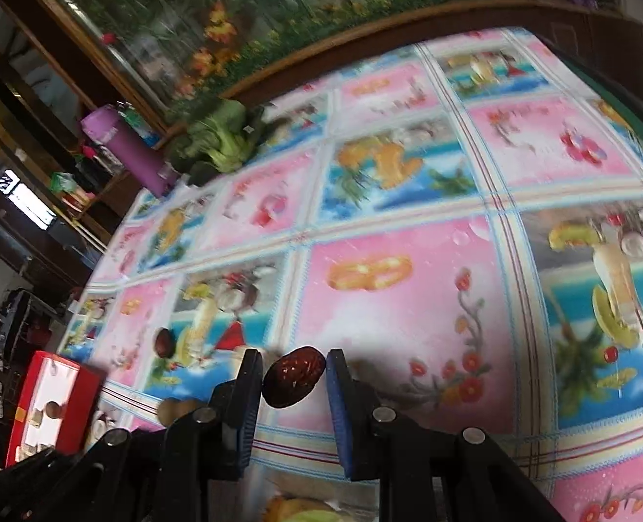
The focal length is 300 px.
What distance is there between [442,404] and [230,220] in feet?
0.86

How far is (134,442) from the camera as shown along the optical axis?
0.06 metres

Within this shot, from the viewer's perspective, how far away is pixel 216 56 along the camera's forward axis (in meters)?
0.99

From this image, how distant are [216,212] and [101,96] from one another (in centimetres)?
152.7

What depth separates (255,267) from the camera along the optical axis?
23.4cm

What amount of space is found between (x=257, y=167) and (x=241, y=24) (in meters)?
1.03

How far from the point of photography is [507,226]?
15.4 cm

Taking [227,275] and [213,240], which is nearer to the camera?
[227,275]

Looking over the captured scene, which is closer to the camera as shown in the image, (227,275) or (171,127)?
(227,275)

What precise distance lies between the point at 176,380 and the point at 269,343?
0.09 meters

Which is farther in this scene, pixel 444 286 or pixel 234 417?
pixel 444 286

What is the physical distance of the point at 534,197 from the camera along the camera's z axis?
0.15m

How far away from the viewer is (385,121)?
289mm

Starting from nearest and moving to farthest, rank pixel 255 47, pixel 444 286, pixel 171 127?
pixel 444 286 → pixel 255 47 → pixel 171 127

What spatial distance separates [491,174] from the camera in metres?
0.18

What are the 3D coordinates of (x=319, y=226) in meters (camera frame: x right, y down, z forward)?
(-0.002, -0.027, 0.228)

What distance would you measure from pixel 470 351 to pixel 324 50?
114.9 centimetres

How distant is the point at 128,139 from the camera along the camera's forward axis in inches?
16.29

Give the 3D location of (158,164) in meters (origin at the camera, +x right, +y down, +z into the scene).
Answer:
(-0.292, -0.182, 0.468)

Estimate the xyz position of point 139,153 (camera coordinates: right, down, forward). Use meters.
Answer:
(-0.316, -0.197, 0.435)

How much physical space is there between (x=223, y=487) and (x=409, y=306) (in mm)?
147

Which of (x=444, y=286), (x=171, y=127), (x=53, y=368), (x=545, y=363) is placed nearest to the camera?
(x=545, y=363)

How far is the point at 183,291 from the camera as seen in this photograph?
262 mm
